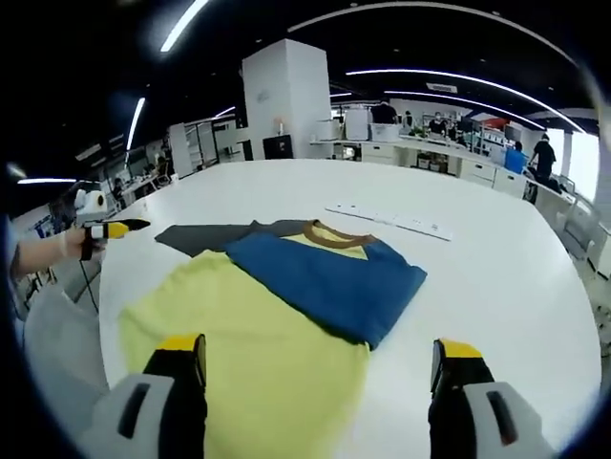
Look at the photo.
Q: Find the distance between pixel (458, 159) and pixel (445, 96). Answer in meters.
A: 4.547 meters
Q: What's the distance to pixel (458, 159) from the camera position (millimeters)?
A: 1691 millimeters
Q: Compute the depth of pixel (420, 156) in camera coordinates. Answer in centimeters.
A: 389.0 centimeters
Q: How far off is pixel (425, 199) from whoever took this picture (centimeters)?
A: 49.4 centimeters
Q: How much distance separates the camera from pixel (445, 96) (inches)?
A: 148.5 inches
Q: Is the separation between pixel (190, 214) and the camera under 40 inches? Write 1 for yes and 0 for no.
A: 1
